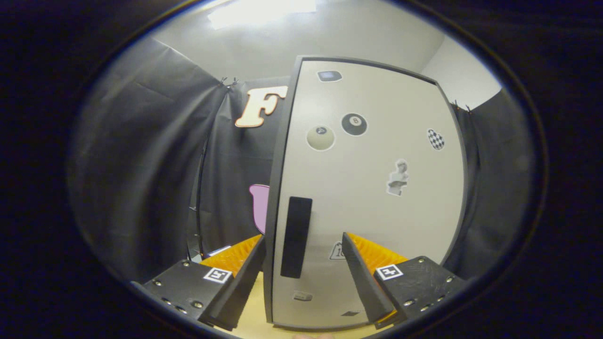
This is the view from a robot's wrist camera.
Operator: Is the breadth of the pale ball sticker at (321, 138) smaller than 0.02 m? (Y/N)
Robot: N
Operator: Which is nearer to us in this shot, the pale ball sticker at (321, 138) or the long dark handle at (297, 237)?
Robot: the long dark handle
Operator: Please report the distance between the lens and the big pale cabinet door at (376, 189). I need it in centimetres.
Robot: approx. 20.1 cm
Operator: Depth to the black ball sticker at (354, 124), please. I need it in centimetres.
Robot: approx. 21.6 cm
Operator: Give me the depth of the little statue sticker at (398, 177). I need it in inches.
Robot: approx. 7.8 in
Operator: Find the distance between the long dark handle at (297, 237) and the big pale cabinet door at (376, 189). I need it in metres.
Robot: approx. 0.131 m
